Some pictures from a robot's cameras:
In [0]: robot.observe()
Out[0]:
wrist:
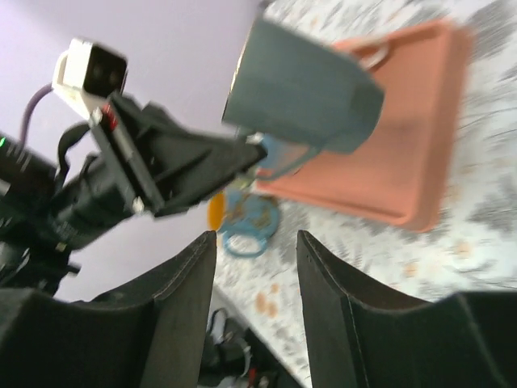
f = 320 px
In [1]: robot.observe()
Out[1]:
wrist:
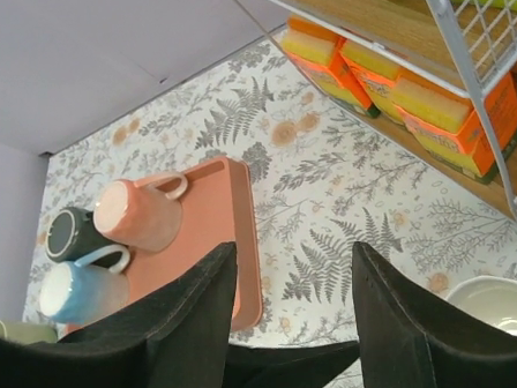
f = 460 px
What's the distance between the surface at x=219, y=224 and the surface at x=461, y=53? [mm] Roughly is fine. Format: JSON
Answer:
{"answer_mm": 465}
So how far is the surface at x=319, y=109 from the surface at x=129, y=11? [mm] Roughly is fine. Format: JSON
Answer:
{"answer_mm": 334}
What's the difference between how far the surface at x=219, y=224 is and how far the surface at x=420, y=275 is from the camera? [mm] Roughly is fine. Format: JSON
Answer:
{"answer_mm": 170}
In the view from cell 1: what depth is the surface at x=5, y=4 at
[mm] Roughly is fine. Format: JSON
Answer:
{"answer_mm": 683}
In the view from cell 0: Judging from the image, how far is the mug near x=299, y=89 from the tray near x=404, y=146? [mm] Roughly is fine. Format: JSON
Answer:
{"answer_mm": 217}
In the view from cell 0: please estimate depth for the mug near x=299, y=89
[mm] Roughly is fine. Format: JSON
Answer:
{"answer_mm": 208}
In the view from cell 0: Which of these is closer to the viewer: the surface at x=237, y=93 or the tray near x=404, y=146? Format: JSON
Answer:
{"answer": "surface at x=237, y=93"}
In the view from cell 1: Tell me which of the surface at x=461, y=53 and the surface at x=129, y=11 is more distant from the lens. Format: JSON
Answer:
{"answer": "surface at x=129, y=11"}
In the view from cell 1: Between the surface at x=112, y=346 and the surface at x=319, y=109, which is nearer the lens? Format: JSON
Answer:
{"answer": "surface at x=112, y=346"}
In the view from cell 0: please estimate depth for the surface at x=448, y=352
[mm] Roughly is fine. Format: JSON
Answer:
{"answer_mm": 36}
